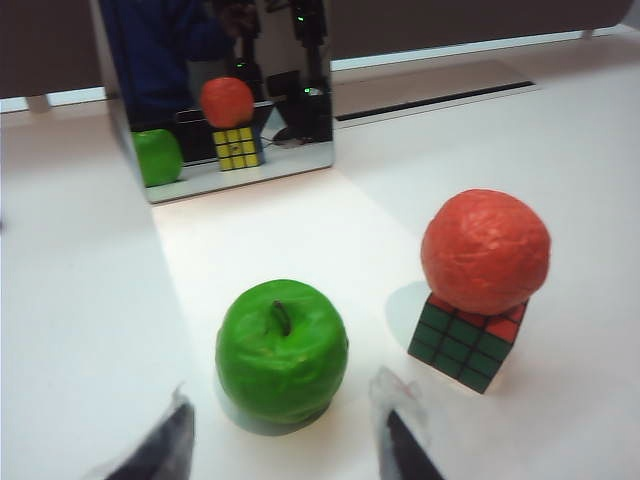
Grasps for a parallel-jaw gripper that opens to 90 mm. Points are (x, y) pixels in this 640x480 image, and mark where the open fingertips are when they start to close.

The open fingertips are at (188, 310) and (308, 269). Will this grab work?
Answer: No

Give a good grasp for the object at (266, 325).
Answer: [[206, 347], [360, 351]]

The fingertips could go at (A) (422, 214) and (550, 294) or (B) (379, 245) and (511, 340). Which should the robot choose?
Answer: A

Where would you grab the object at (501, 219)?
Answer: [[430, 212], [547, 293]]

